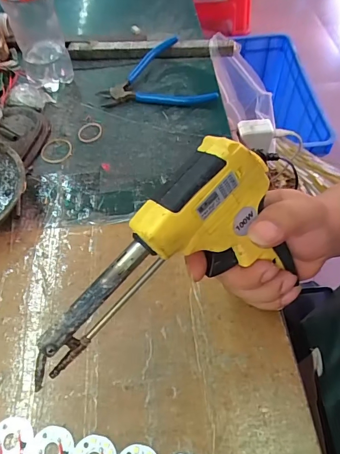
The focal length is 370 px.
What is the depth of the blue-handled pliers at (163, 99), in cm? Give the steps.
Edge pixels: (98, 94), (218, 94)
Real size parallel to the image plane ≈ 16.0 cm
Size in the image = 218 − 98 = 120 px
Depth = focal length × real size ÷ size in the image = 370 × 16.0 ÷ 120 = 49.3 cm
